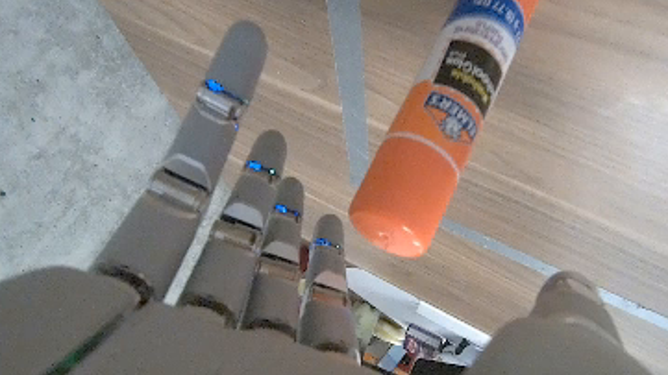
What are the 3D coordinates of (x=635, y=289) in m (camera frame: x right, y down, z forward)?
(0.203, 0.064, 0.263)

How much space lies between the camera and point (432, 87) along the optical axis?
0.127 m

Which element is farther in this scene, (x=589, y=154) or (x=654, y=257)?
(x=654, y=257)

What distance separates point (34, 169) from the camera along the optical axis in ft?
1.114

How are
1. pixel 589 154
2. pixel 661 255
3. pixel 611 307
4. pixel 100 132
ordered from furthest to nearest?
1. pixel 100 132
2. pixel 611 307
3. pixel 661 255
4. pixel 589 154

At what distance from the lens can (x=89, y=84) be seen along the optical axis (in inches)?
14.14

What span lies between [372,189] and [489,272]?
28.4 centimetres

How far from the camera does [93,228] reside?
411 millimetres

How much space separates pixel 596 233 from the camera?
0.789 ft

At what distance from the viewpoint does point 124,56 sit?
38.0 cm

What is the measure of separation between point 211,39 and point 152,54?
98mm

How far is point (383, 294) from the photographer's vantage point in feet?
2.729

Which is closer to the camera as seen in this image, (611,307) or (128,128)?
(611,307)

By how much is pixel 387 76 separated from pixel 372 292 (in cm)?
70.7

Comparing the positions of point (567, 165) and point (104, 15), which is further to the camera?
point (104, 15)

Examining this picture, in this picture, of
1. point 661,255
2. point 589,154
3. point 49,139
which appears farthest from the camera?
point 49,139

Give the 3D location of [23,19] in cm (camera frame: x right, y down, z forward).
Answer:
(-21.0, -10.3, 30.1)

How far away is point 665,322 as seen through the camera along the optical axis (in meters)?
0.275

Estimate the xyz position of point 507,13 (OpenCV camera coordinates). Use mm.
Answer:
(58, -52, 140)

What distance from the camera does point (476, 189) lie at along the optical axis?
269 millimetres

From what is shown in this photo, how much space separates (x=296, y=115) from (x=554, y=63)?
188mm

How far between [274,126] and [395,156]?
24.5 cm

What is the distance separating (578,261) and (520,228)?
0.044 m
